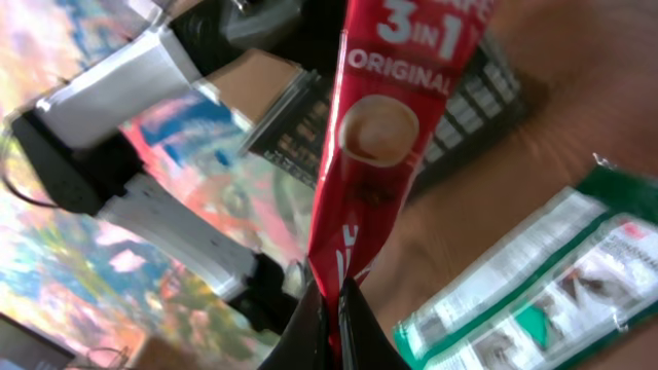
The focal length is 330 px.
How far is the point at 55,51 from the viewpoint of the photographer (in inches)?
34.50

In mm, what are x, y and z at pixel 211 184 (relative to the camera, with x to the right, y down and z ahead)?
(-371, 3, 1080)

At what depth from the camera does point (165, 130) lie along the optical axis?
991 millimetres

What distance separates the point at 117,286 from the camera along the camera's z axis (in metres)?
1.31

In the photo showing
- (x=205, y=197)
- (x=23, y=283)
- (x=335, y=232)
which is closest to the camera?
(x=335, y=232)

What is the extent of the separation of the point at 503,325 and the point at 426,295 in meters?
0.12

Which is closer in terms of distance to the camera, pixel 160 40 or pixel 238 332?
pixel 160 40

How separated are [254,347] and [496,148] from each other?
1.37 meters

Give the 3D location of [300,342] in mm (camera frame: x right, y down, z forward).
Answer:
(-5, 29, 61)

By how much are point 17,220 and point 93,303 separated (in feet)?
1.43

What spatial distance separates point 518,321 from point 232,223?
3.243 feet

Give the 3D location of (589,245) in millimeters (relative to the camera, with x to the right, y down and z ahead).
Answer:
(237, 55, 296)

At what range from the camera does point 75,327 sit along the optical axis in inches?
56.75

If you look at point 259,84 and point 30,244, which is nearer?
point 259,84

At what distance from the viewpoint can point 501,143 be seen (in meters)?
0.50

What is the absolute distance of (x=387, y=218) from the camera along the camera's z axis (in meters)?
0.09

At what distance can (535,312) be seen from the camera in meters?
0.29

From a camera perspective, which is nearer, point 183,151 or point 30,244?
point 183,151

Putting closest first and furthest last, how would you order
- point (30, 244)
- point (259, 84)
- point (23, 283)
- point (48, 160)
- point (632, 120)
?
point (48, 160) < point (632, 120) < point (259, 84) < point (30, 244) < point (23, 283)

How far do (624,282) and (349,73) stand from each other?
30.8cm

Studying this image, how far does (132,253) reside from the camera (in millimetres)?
1231

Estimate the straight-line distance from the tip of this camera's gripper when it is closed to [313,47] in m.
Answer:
0.17

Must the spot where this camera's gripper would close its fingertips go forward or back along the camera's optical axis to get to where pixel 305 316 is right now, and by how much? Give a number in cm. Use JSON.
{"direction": "back", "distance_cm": 2.5}

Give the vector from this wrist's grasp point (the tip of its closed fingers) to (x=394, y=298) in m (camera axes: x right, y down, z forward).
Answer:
(0.095, 0.126, 0.369)

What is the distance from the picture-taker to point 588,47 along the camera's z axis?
491mm

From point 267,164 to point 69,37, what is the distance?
61.1 centimetres

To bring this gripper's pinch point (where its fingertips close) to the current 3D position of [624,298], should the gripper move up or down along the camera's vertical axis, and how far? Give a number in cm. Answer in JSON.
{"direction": "down", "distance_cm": 5.3}
